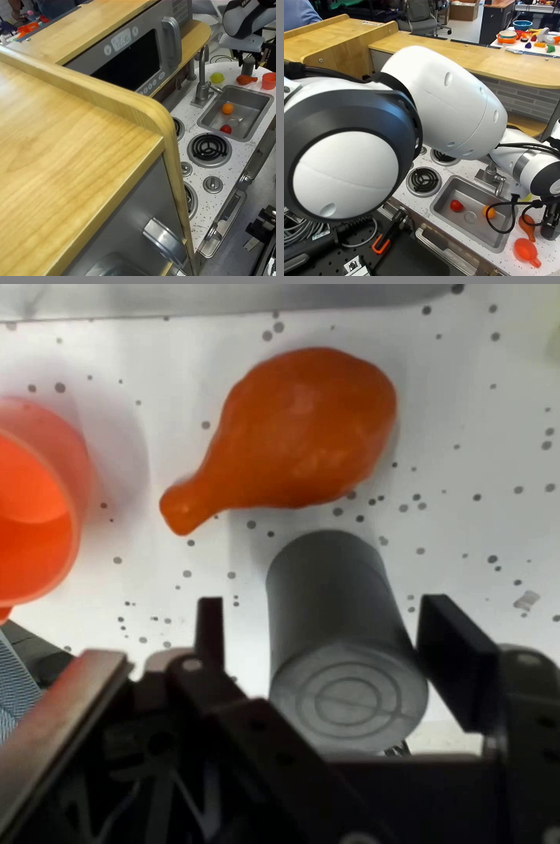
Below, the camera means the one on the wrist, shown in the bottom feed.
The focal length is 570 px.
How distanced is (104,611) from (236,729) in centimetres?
13.8

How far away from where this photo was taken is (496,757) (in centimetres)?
9.9

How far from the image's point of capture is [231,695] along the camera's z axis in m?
0.104

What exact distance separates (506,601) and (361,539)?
62 millimetres

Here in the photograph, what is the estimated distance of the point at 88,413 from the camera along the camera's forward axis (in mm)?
175

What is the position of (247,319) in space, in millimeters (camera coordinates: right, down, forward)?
(-9, -70, 162)

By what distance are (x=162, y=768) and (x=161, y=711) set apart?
0.015 m

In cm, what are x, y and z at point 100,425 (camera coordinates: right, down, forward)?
(-5.7, -4.4, 17.7)

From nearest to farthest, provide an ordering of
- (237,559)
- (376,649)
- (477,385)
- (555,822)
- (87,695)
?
(555,822), (87,695), (376,649), (477,385), (237,559)

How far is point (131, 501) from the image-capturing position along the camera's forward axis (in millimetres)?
191

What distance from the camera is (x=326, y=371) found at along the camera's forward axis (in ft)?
0.490

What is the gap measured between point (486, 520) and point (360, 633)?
0.077 metres

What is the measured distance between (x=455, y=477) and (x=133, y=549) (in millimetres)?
112

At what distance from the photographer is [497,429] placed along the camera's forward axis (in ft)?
0.599

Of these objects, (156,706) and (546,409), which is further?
(546,409)

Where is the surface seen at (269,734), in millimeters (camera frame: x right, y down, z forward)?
(-2, 27, 91)

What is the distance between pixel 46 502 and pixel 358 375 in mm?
109

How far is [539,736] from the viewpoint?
0.315ft

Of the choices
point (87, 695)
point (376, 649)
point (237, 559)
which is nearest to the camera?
point (87, 695)

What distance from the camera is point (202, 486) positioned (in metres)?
0.171

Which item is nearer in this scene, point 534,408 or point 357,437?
point 357,437

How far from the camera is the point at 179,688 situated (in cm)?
11.2

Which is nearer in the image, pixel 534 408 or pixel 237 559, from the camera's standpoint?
pixel 534 408
